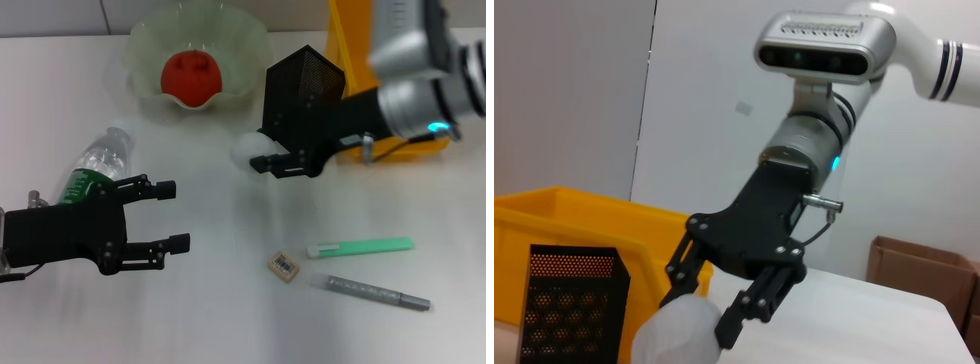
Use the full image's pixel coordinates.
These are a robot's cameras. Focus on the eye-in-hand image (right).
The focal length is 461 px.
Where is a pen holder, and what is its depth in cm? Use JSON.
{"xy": [570, 302], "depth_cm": 34.3}
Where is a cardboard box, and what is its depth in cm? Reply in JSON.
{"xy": [919, 266], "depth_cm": 244.0}
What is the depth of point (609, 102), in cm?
78.5
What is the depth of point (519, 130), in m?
0.590
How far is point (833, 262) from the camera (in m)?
2.816
